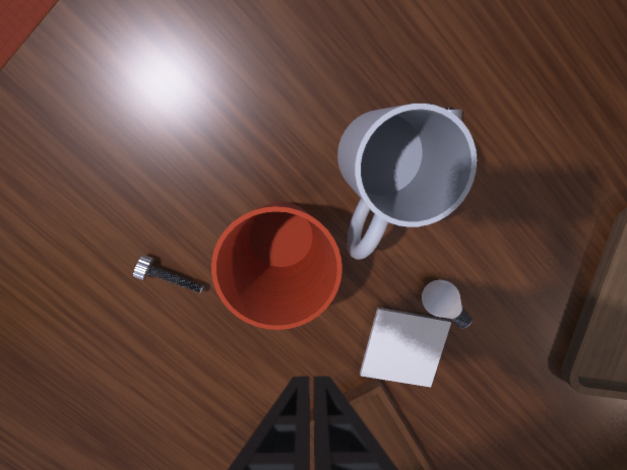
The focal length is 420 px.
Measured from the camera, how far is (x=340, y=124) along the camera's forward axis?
0.32 metres

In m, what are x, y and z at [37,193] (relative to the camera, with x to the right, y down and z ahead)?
(-0.213, -0.032, 0.319)

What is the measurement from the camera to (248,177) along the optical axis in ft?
1.06

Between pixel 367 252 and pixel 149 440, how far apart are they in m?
0.28

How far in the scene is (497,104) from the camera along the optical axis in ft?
1.04

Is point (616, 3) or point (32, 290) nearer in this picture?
point (616, 3)

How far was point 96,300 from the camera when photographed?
34.4cm

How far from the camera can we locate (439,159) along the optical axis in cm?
28.2

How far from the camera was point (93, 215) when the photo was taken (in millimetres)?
326

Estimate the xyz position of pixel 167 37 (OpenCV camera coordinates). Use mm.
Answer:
(-104, -141, 295)

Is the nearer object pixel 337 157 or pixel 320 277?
pixel 320 277

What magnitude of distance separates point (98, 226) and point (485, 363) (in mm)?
350

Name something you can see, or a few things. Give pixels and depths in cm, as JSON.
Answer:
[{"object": "tile", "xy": [404, 347], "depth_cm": 36.3}, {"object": "cup", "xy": [276, 267], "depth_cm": 33.7}, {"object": "bulb", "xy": [445, 303], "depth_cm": 32.6}, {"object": "mug", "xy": [404, 169], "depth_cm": 32.3}, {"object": "bolt", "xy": [162, 274], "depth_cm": 32.7}]

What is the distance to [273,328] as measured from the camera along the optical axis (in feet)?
0.88

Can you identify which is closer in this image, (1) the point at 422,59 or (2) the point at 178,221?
(1) the point at 422,59

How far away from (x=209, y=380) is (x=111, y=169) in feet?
0.64

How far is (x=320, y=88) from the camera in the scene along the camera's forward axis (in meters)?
0.31

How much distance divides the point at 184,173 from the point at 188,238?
0.05 meters
